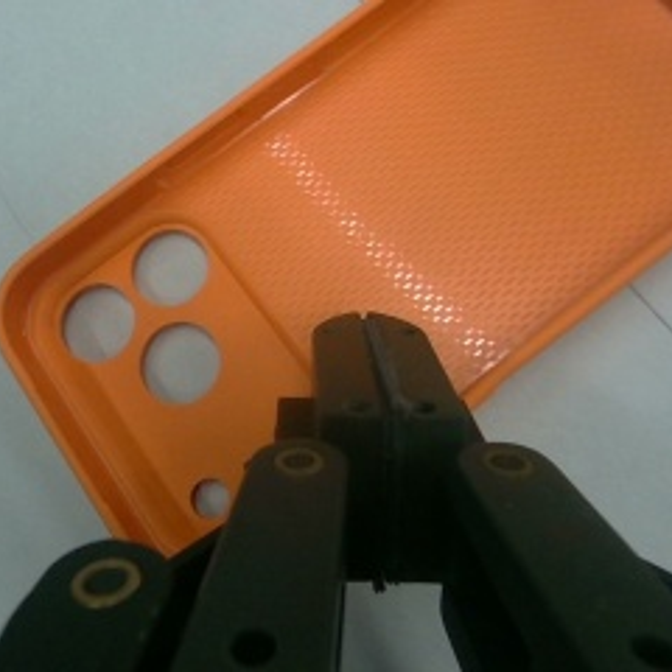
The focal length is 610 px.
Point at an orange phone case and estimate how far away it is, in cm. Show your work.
Location: (488, 147)
Endpoints: (292, 56), (519, 365)
Size in pixels = √((519 − 292)² + (365 − 56)²) = 383 px
Physical size ≈ 7.6 cm
Depth = focal length × physical size ÷ size in pixels = 610 × 7.6 ÷ 383 = 12.1 cm
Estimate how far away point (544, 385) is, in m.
0.115
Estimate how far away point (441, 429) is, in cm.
7.6
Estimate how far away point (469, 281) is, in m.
0.118
